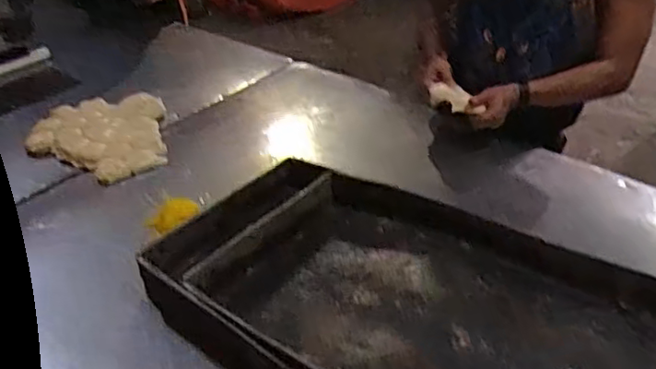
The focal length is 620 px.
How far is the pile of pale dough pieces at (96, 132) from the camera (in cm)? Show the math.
Edge pixels: (25, 149), (160, 132)
True size ~ 25.0 cm
Size in the image = sqrt((160 - 25)**2 + (149 - 132)**2) = 136 px
Depth = focal length * true size / size in the image = 620 * 25.0 / 136 = 114.0 cm
